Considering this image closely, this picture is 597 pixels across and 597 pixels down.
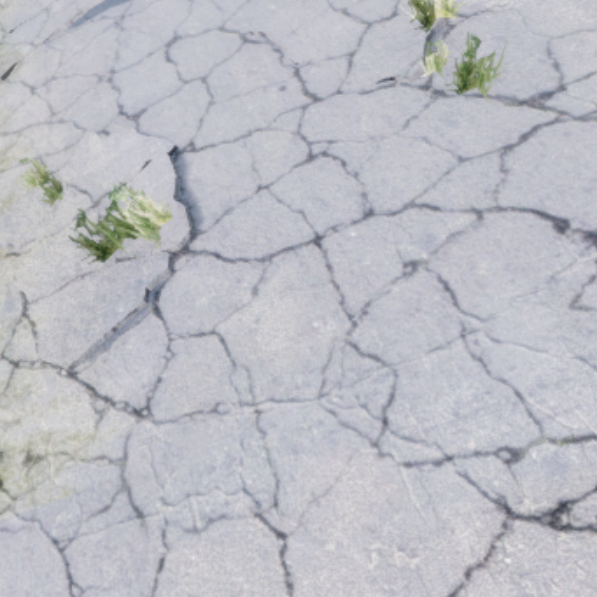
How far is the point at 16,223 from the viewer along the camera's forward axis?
12.3 ft

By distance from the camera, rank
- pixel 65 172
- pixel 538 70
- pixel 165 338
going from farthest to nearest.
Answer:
pixel 65 172, pixel 538 70, pixel 165 338

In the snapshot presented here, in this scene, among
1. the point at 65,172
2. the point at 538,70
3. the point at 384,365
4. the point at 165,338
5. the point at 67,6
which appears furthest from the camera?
the point at 67,6

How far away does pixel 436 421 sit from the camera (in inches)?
100

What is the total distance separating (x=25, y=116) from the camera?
445cm

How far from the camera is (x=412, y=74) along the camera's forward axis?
3.44 meters

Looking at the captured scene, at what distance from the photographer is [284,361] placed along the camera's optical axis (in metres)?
2.84

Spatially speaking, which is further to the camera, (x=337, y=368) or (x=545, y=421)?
(x=337, y=368)

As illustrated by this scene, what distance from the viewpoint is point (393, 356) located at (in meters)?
2.72

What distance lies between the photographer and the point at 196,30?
172 inches

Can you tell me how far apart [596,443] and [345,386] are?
3.35ft

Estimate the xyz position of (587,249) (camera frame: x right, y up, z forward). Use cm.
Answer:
(133, 24, 273)

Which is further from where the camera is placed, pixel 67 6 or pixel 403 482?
pixel 67 6

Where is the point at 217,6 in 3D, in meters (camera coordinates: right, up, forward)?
(-0.68, 2.42, 4.44)

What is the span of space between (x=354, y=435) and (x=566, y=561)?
2.92ft

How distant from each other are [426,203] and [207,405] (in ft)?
5.15

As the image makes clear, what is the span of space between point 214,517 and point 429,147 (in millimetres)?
2263

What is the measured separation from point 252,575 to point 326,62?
3.13 m

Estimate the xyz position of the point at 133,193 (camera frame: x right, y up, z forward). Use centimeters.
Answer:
(-102, 65, 331)

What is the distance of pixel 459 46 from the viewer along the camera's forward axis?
3536 millimetres

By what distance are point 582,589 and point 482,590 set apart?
335 millimetres

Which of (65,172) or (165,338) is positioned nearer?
(165,338)

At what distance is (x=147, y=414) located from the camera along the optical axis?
2896mm
